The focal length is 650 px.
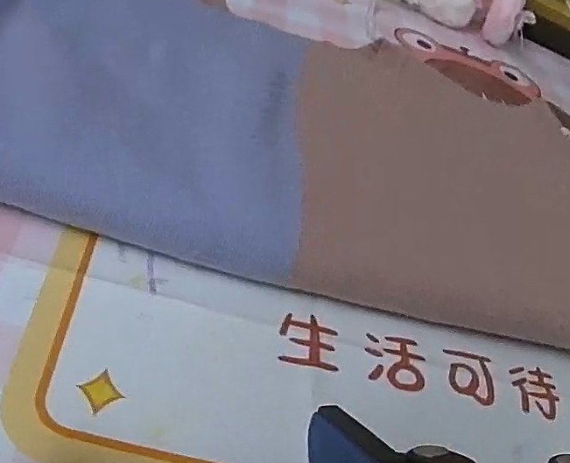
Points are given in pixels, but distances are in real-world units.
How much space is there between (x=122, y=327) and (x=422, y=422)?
11.5 centimetres

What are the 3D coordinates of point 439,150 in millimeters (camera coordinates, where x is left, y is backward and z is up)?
(-79, -327, 41)

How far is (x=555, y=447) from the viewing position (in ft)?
0.80

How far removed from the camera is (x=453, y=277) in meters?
0.26

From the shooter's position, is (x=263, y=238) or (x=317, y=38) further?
(x=317, y=38)

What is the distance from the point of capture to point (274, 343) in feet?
0.78

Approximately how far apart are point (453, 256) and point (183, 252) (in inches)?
4.43

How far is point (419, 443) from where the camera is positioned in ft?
0.74

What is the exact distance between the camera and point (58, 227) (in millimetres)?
242

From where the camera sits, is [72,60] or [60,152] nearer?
[60,152]

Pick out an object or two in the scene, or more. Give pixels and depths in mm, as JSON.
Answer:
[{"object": "folded sweater", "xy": [221, 149], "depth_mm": 268}]

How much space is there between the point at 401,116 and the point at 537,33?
393 millimetres

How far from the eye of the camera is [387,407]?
0.23 meters

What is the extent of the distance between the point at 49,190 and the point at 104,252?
0.03 meters

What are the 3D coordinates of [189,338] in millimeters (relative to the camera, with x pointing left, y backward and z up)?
(33, -226, -37)

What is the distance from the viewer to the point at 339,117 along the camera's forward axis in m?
0.32

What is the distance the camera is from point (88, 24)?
0.32m
